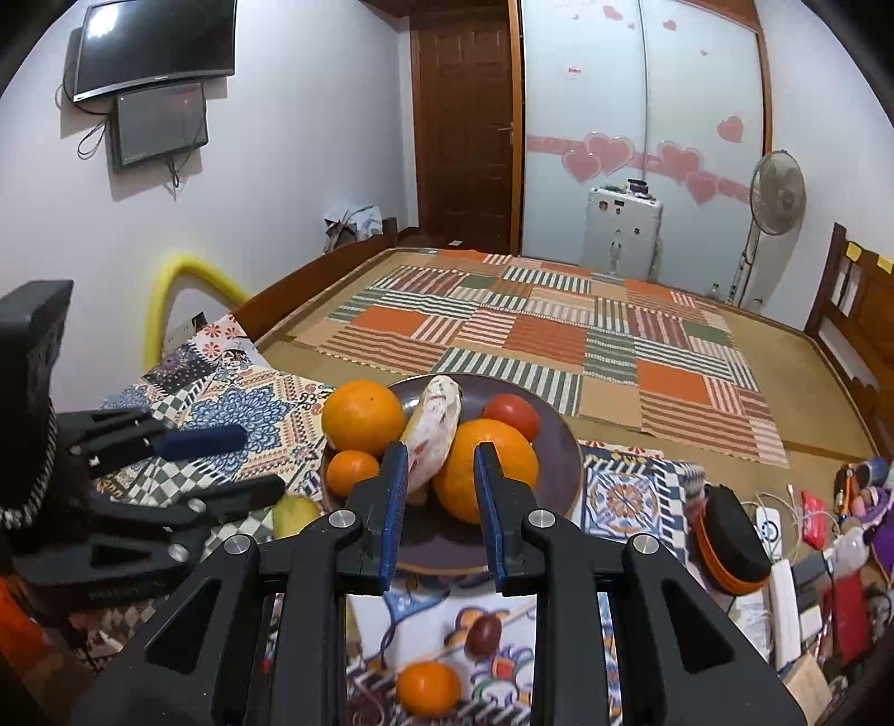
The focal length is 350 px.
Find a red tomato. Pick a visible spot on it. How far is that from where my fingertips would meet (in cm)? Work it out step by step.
Where the fingertips would meet: at (439, 466), depth ≈ 12.9 cm
Red tomato: at (510, 409), depth ≈ 24.4 cm
Ahead = object depth - fingertip depth = 24.4 - 12.9 = 11.5 cm
Right of the fingertips ≈ 5.2 cm
Down from the fingertips ≈ -0.9 cm
Total distance = sqrt(ahead^2 + right^2 + down^2) = sqrt(11.5^2 + 5.2^2 + (-0.9)^2) = 12.7 cm
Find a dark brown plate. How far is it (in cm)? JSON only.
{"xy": [439, 543], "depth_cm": 20.2}
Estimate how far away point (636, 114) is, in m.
1.232
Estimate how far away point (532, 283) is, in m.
1.024
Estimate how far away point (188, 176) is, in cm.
92.1
